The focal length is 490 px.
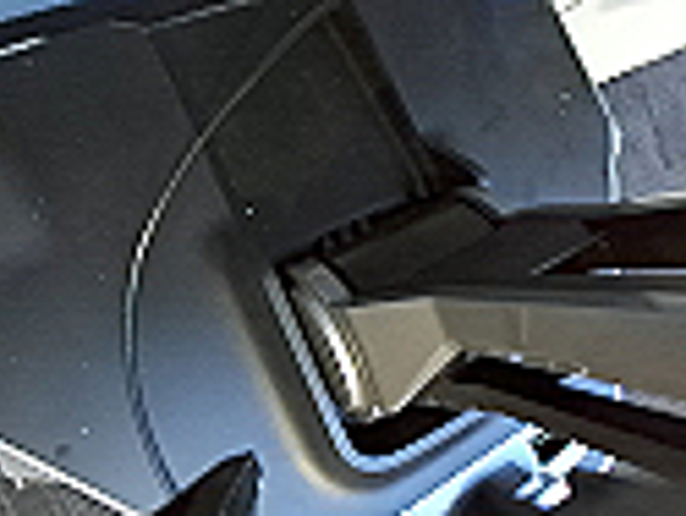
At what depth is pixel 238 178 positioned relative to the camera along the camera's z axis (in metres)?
0.44

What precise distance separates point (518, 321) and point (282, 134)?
33.1 cm

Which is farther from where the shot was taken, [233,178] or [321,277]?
[233,178]

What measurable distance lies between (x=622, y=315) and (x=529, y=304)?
3.7 centimetres

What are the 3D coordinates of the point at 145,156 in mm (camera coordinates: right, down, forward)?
(-158, -81, 388)

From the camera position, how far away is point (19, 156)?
355 mm

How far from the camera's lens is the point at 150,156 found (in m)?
0.39

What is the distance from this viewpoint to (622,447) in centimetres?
18.6

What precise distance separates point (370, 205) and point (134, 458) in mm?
294

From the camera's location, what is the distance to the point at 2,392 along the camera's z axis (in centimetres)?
32.9

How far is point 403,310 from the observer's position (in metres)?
0.26

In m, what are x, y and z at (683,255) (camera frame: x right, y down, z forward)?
(0.154, -0.001, 0.231)

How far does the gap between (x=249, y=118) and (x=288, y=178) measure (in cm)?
6.8

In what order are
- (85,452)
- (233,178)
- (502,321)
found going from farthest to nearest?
(233,178)
(85,452)
(502,321)

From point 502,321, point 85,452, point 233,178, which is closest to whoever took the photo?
point 502,321

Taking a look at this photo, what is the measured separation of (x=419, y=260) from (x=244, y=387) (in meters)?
0.17

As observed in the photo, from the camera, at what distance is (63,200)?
0.36m

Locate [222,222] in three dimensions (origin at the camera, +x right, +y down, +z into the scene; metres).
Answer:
(-0.099, -0.029, 0.399)

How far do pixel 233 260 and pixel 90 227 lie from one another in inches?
4.34

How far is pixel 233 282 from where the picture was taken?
0.39m

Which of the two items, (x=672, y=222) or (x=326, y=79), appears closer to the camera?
(x=672, y=222)

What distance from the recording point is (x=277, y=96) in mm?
475

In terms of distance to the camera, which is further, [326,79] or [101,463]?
[326,79]
